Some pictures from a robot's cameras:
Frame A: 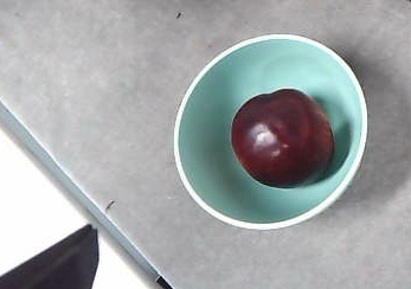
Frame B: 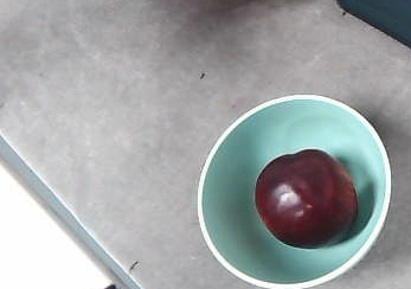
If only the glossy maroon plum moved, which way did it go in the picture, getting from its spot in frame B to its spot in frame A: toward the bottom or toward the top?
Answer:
Toward the top
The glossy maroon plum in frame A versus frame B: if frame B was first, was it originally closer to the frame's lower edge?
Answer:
Yes
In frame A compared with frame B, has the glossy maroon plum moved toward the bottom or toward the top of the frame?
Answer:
Toward the top
